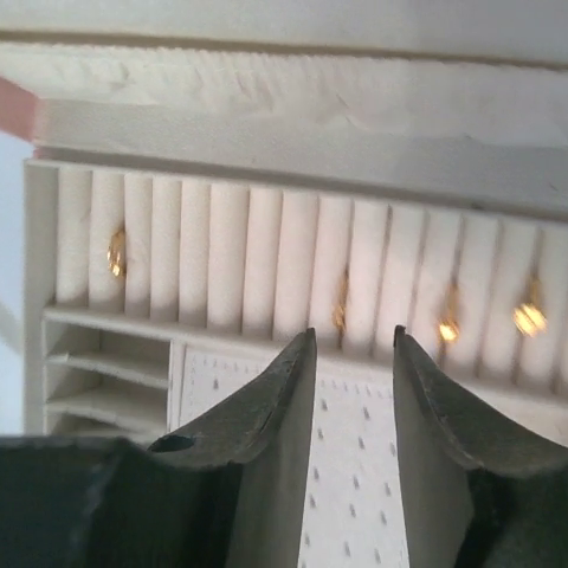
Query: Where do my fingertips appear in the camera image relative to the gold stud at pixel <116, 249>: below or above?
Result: below
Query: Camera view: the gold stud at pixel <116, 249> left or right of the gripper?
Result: left
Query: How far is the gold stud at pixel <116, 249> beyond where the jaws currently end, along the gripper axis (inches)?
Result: 2.4 inches
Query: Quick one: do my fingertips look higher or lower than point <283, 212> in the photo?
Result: lower
